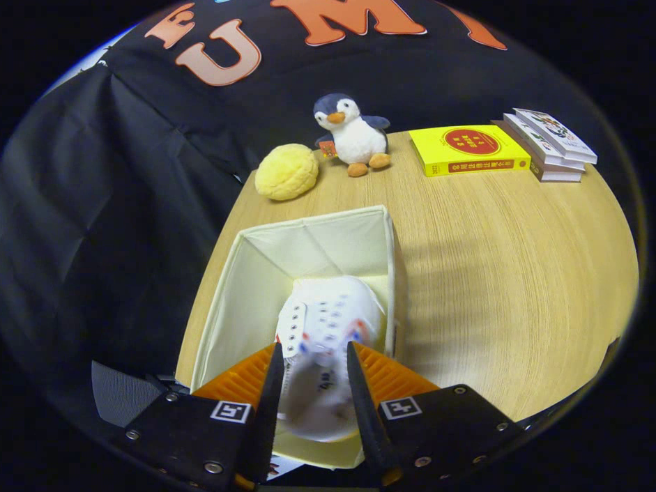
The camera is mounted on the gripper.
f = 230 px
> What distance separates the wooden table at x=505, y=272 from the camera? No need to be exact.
11 in
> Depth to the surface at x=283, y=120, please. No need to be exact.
27 in
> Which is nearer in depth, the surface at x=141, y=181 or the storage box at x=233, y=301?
the storage box at x=233, y=301
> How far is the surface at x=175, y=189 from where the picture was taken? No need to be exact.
30 in
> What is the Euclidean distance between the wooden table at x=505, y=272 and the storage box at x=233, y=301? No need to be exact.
15 in
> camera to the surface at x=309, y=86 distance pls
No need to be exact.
21 in
